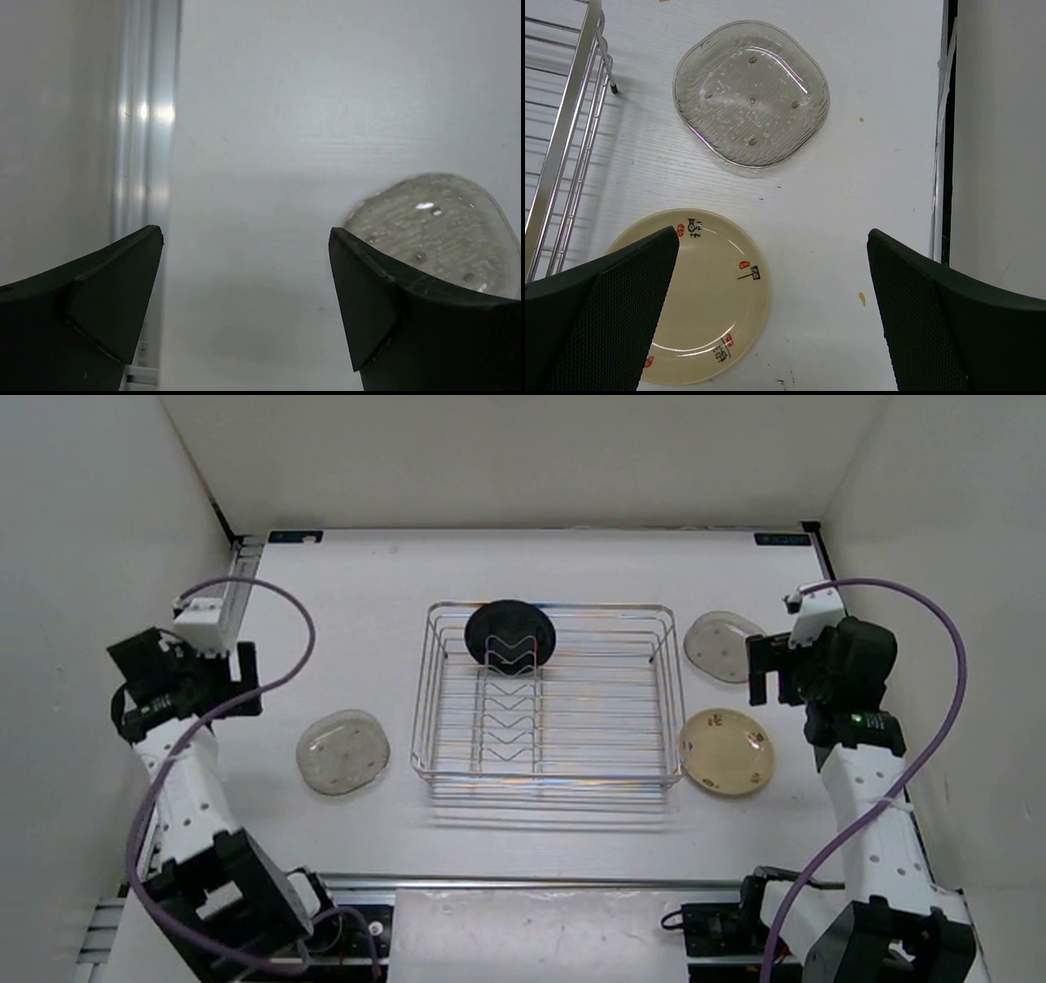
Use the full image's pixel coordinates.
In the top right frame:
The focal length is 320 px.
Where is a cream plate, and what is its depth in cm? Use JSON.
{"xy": [692, 297], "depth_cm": 29.5}
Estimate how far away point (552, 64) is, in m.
0.303
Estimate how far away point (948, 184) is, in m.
0.387
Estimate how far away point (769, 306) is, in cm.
30.1
